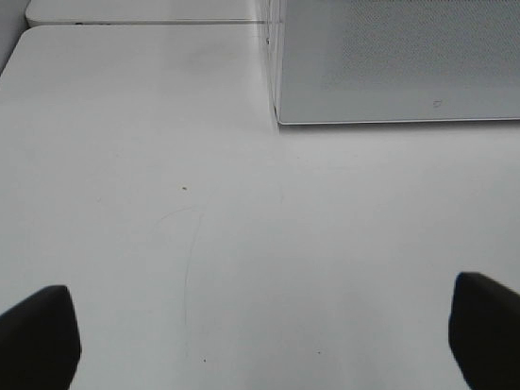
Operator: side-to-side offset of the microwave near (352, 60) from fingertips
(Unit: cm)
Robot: 10 cm right
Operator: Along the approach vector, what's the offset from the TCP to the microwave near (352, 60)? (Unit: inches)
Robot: approximately 16 in
